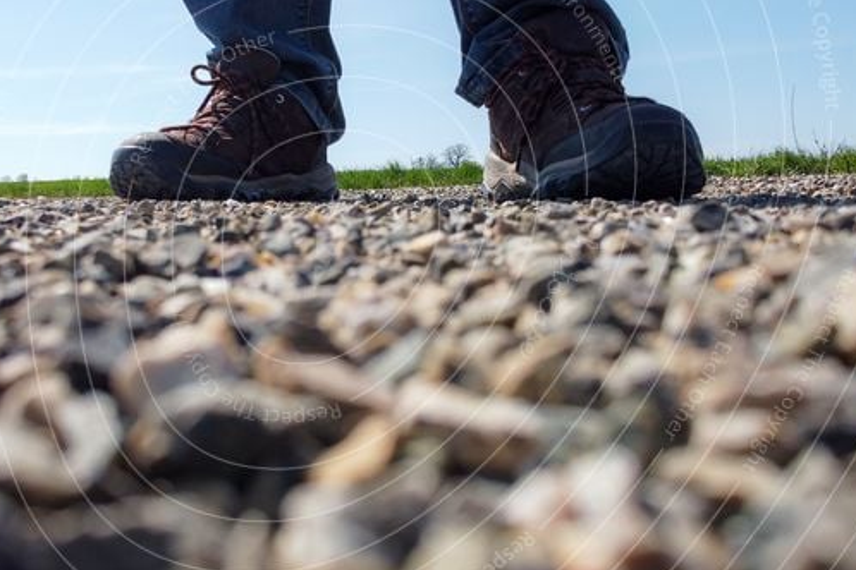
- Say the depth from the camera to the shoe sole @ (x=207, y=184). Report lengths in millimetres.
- Approximately 1369 mm.
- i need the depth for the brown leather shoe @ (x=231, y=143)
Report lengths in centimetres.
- Its depth is about 137.1 cm.
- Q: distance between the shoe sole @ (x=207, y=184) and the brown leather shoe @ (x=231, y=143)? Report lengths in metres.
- Looks like 0.051 m.
